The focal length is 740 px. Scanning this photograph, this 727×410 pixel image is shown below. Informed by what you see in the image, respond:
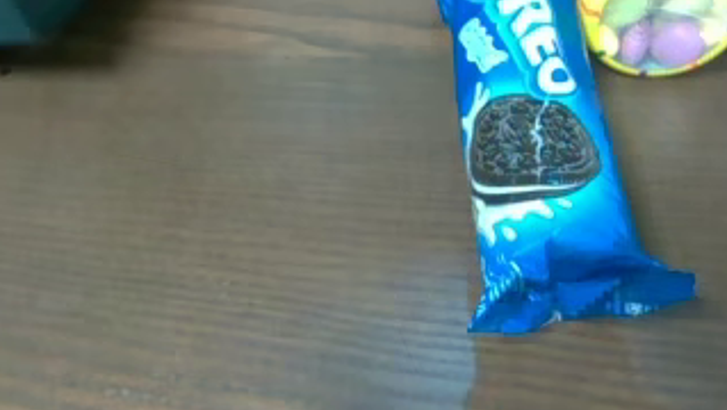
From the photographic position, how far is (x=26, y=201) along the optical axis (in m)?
0.271

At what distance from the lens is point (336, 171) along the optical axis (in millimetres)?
268

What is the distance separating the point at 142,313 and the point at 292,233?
0.057m

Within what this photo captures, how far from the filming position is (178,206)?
264 millimetres

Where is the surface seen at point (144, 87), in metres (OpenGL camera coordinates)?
(-0.091, 0.048, -0.306)

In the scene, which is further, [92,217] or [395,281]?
[92,217]

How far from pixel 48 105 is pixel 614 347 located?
0.775 feet

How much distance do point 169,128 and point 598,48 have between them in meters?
0.162

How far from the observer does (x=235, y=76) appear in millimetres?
306

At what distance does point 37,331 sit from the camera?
234 mm

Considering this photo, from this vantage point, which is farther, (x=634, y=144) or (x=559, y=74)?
(x=634, y=144)

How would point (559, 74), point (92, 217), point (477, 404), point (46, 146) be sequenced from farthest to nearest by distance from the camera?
point (46, 146)
point (92, 217)
point (559, 74)
point (477, 404)

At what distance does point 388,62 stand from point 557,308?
133mm

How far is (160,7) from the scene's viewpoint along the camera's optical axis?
0.339 meters

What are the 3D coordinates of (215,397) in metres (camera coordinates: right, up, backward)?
(-0.045, -0.058, -0.216)

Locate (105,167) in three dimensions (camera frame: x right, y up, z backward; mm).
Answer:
(-98, 14, -278)

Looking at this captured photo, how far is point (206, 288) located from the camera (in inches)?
9.47

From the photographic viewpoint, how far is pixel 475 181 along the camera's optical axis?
22.3 cm

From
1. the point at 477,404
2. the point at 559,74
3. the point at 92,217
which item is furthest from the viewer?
the point at 92,217

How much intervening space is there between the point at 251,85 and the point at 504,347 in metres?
0.149

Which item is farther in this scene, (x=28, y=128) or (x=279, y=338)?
(x=28, y=128)

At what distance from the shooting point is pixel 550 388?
0.210 m

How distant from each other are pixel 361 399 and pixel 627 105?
148 mm
